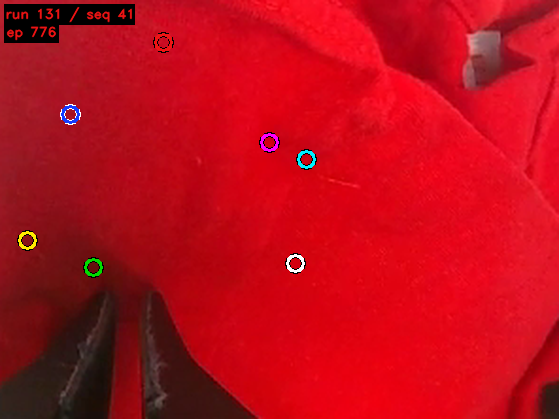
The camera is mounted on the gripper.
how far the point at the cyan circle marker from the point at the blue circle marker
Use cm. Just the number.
5.3
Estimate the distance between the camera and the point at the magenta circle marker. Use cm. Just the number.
14.4
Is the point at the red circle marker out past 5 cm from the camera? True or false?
True
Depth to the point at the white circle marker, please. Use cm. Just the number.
16.2
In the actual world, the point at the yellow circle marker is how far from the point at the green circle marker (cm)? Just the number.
1.4
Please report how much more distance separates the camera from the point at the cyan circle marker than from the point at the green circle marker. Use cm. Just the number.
2.4
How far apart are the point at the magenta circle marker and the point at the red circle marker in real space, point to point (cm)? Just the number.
3.2
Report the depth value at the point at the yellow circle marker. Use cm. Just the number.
12.1
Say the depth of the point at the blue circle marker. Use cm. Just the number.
11.7
